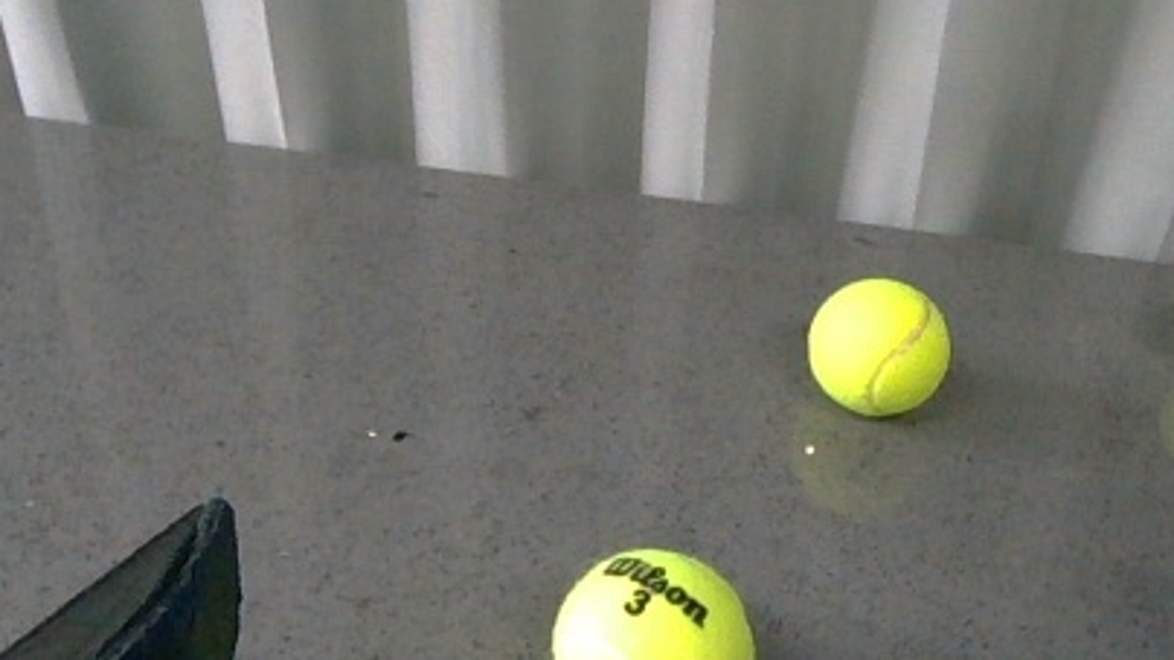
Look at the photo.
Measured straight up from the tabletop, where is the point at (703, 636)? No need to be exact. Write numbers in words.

fifty millimetres

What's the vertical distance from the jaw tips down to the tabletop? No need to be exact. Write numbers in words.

two hundred fifty-seven millimetres

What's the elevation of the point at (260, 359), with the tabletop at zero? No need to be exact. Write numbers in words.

zero millimetres

